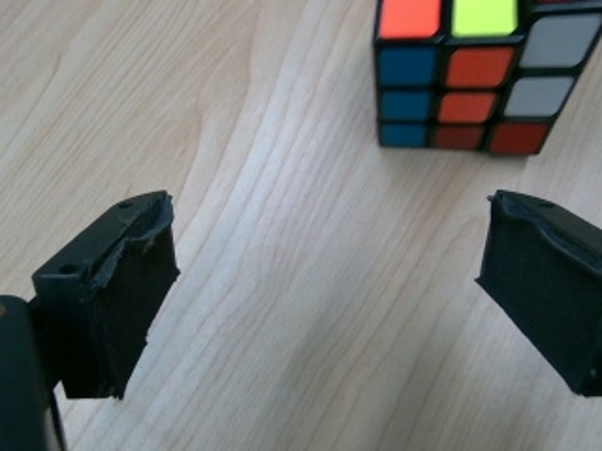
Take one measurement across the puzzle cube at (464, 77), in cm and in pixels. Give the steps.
Physical size ~ 5.8 cm
Opposite edges: (375, 77), (576, 77)
Apparent size = 576 - 375 = 201 px
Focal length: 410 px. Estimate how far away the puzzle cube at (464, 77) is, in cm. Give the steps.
Distance from the camera = focal length * physical size / apparent size = 410 * 5.8 / 201 = 11.8 cm
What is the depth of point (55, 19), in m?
0.240
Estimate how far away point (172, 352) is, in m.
0.149
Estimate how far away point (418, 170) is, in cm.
15.8
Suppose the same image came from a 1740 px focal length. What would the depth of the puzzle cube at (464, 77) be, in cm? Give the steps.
Distance from the camera = focal length * physical size / apparent size = 1740 * 5.8 / 201 = 50.2 cm
